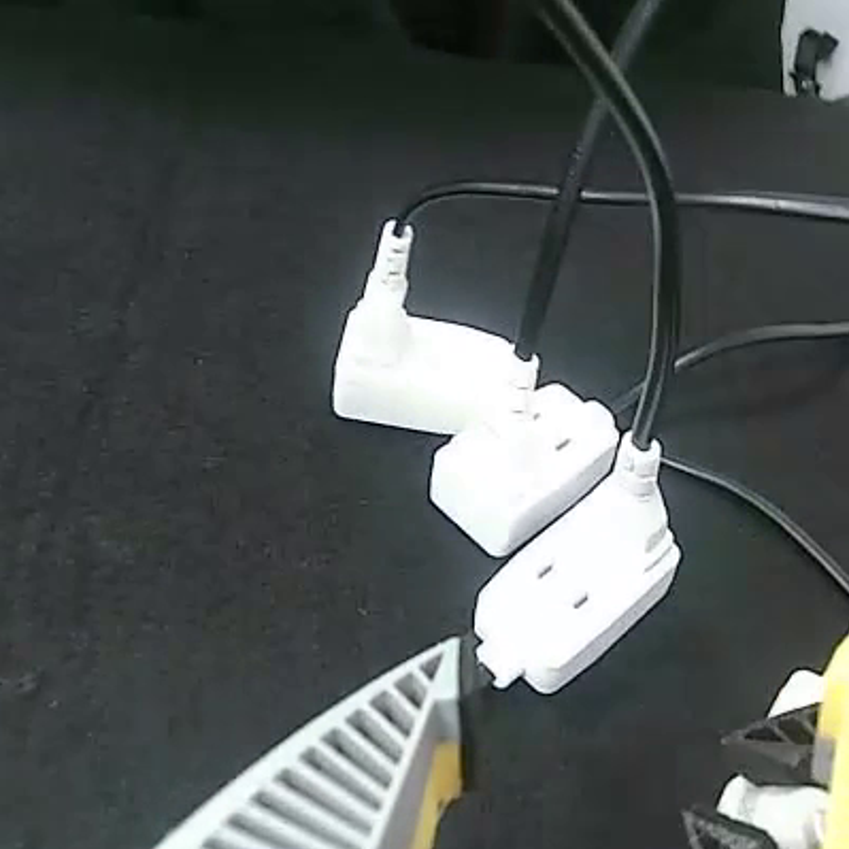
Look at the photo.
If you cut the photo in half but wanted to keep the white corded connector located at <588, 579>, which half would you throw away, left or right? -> left
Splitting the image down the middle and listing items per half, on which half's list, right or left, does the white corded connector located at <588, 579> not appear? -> left
